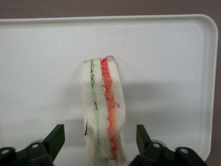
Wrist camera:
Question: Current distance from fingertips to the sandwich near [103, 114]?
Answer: 20 millimetres from the fingertips.

